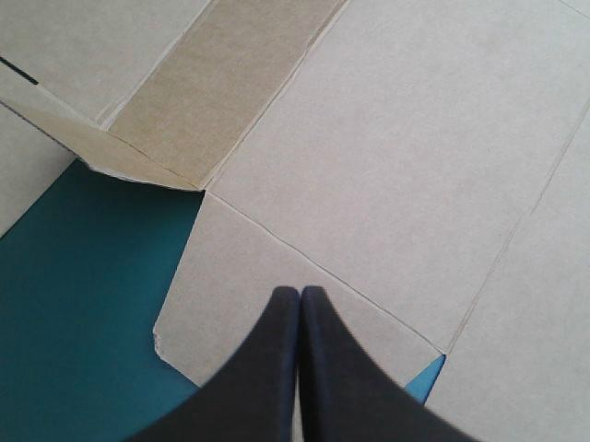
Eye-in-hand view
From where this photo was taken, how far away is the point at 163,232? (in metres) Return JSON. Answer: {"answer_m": 0.301}
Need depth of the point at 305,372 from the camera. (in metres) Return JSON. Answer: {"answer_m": 0.097}
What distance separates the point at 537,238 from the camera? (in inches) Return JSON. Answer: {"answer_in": 11.8}
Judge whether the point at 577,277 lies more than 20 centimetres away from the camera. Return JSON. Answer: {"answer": true}
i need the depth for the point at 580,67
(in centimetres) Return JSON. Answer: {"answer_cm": 34.8}
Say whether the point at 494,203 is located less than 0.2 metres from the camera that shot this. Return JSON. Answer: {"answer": false}
